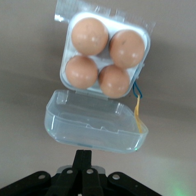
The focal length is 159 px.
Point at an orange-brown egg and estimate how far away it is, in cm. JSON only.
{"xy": [90, 36], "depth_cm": 18.1}
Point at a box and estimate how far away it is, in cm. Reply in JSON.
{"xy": [145, 41], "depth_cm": 21.6}
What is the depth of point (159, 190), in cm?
45.8
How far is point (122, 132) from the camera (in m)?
0.186
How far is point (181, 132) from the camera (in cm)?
33.3
